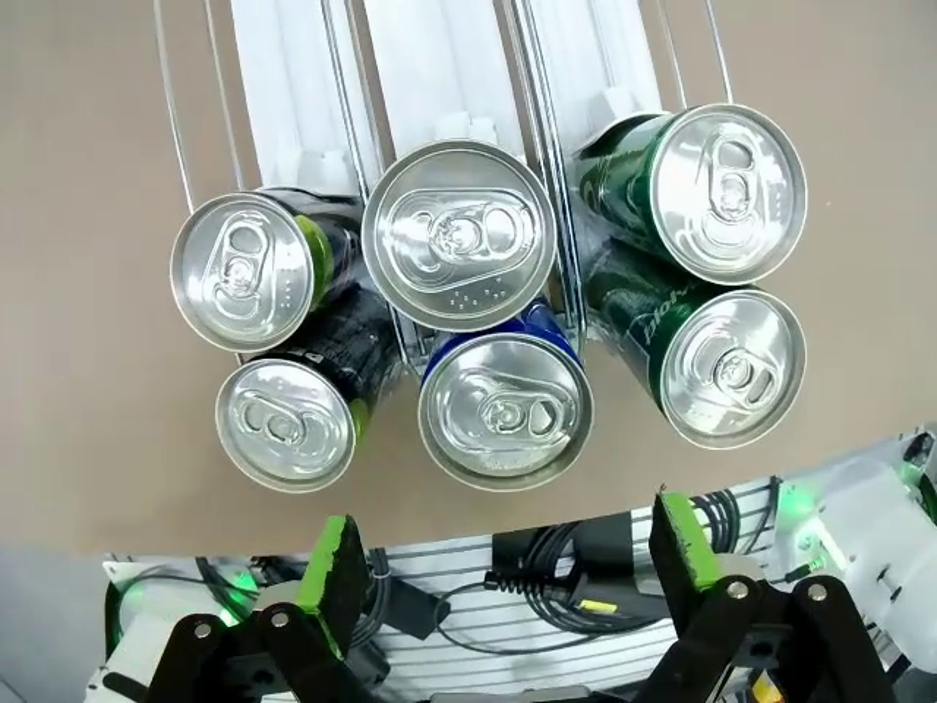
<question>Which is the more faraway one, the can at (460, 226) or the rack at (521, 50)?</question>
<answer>The rack.</answer>
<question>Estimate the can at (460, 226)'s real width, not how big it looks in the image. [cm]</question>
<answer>That'd be about 5.0 cm.</answer>
